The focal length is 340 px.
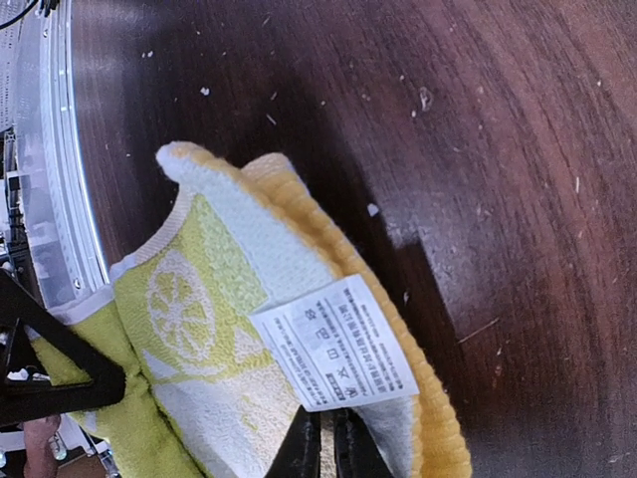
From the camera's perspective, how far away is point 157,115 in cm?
12.3

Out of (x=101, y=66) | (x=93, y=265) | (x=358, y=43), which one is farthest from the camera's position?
(x=93, y=265)

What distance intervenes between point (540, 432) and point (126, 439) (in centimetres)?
16.3

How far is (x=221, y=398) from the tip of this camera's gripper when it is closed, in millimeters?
41

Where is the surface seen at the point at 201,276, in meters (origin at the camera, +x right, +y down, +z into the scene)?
(-0.036, 0.012, 0.096)

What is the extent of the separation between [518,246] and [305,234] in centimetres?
4.6

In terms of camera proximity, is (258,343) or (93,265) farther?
(93,265)

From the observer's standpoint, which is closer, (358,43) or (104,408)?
(358,43)

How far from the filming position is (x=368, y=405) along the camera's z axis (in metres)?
0.073

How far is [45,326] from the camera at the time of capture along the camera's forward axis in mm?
100

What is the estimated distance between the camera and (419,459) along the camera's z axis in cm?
7.0

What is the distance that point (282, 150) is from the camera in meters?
0.090

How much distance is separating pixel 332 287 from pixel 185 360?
75 millimetres

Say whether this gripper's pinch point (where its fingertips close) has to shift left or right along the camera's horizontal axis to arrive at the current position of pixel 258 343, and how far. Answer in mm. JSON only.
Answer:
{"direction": "left", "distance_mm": 20}

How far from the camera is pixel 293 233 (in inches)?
2.89

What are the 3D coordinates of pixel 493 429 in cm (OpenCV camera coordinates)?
(4.4, 5.0, 7.0)

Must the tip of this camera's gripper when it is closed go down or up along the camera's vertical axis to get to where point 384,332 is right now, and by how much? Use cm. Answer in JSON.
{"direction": "up", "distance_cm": 3.5}

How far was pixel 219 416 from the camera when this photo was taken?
11.2cm

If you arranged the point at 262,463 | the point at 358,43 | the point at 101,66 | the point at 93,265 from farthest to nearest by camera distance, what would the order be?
the point at 93,265, the point at 101,66, the point at 262,463, the point at 358,43

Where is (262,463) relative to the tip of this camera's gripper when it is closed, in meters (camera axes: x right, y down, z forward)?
(-0.025, 0.032, 0.015)

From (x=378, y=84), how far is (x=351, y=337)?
57mm

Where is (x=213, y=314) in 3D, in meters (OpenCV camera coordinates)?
(-0.033, 0.023, 0.097)

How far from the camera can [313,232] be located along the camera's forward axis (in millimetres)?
77

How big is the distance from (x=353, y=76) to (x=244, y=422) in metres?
0.114

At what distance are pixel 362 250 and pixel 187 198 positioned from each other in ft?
0.172

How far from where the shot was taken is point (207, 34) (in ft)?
0.322

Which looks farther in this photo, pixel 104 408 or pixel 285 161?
pixel 104 408
